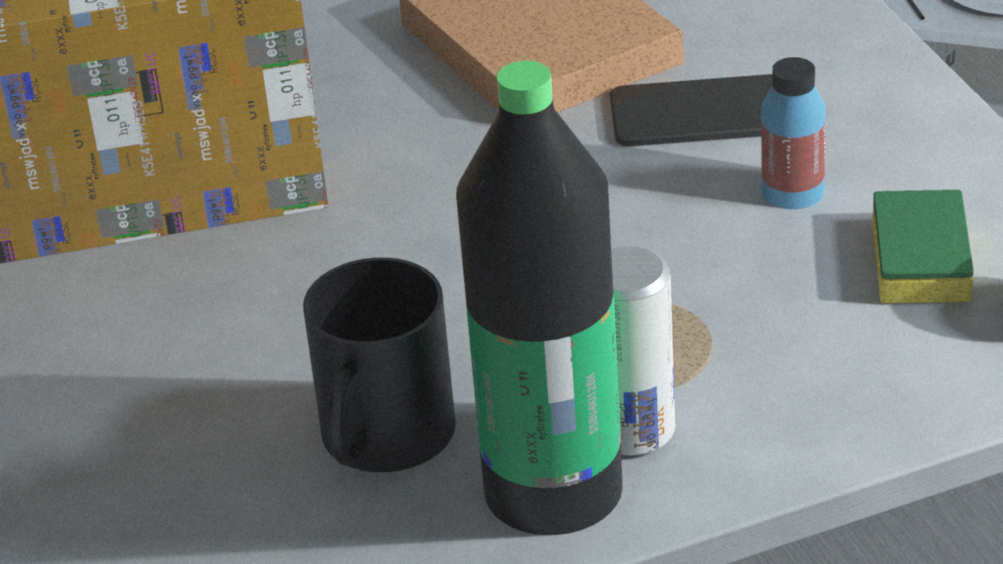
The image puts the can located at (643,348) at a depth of 1.57 m.
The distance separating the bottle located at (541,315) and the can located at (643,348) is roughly 0.12 m.
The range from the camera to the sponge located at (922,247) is 1.73 m.
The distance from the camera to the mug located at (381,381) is 1.58 m.
